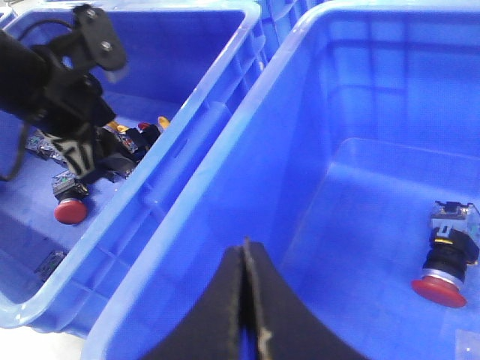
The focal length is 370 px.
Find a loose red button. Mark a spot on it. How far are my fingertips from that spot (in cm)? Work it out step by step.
Where the fingertips would meet: pixel (245, 272), depth ~ 11.7 cm
Loose red button: pixel (70, 211), depth ~ 45.3 cm
Ahead = object depth - fingertip depth = 45.3 - 11.7 = 33.6 cm
Right of the fingertips ~ -21.3 cm
Down from the fingertips ~ 1.6 cm
Straight-line distance = sqrt(ahead**2 + right**2 + down**2) = sqrt(33.6**2 + (-21.3)**2 + 1.6**2) = 39.8 cm
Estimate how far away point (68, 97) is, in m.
0.32
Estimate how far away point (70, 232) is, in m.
0.46
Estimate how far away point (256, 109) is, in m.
0.26
